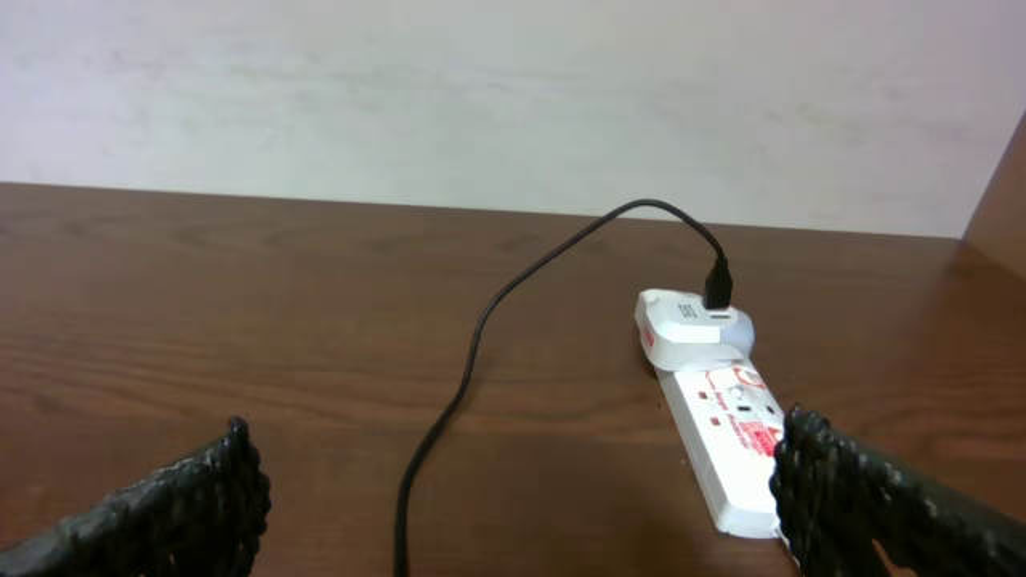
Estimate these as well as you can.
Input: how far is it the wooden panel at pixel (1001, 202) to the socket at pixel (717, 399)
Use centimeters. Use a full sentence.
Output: Between the wooden panel at pixel (1001, 202) and the socket at pixel (717, 399), the distance is 52.9 cm.
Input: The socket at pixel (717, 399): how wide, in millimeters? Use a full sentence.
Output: The breadth of the socket at pixel (717, 399) is about 63 mm.
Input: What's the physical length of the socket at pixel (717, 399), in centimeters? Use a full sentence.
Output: At its longest, the socket at pixel (717, 399) measures roughly 15.3 cm.
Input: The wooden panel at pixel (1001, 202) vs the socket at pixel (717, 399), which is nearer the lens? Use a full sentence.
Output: Measured from the camera, the closer of the wooden panel at pixel (1001, 202) and the socket at pixel (717, 399) is the socket.
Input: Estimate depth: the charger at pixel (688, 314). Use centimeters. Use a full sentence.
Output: Looking through the camera, the charger at pixel (688, 314) is about 33.9 cm away.
